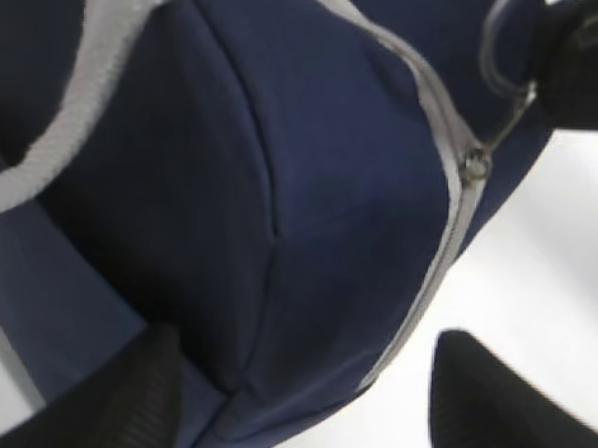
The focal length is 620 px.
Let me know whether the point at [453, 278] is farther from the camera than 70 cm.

No

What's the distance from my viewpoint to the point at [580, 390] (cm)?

35.5 cm

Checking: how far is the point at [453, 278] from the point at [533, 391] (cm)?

27.1 cm

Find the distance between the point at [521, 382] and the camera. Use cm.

9.7 cm

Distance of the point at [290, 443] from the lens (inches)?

10.8 in

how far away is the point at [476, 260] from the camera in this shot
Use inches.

14.8 in

